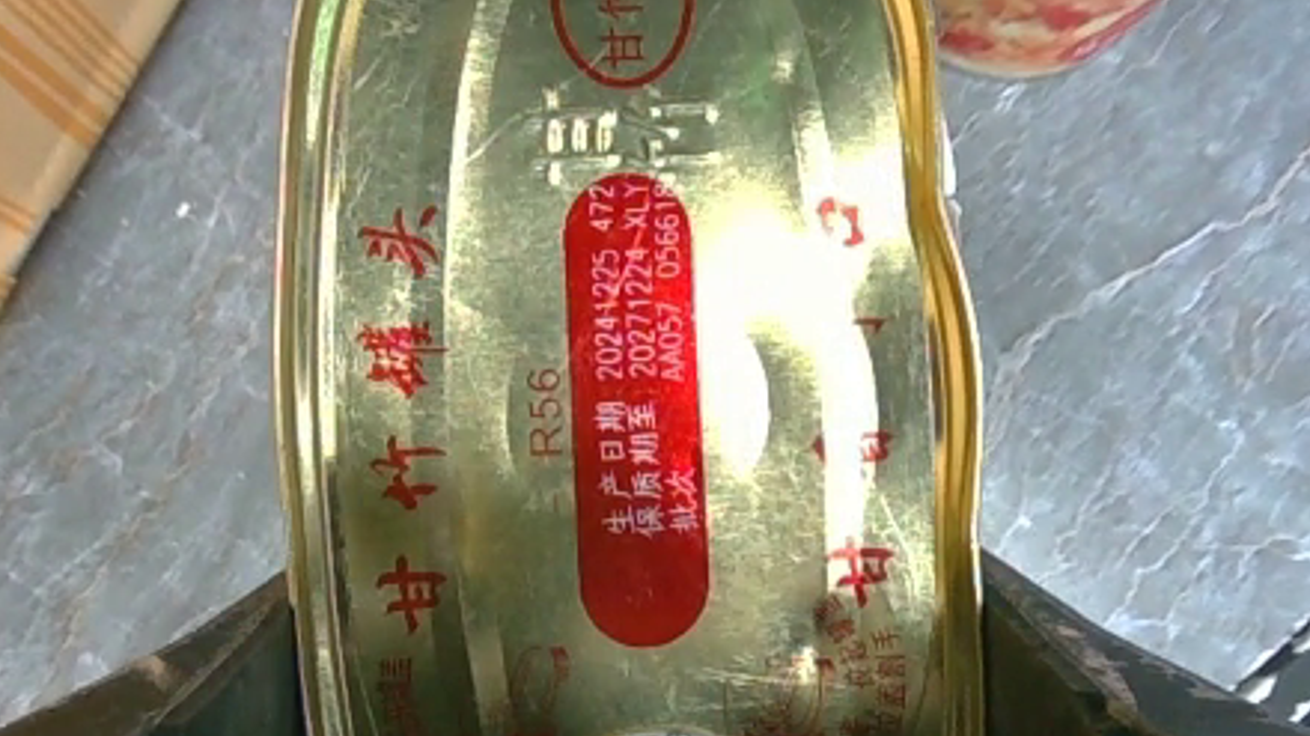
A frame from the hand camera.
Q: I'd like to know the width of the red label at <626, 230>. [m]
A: 0.012 meters
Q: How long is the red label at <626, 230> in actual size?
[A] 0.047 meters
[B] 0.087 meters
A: [A] 0.047 meters
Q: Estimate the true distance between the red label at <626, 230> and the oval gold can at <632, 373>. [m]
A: 0.015 meters
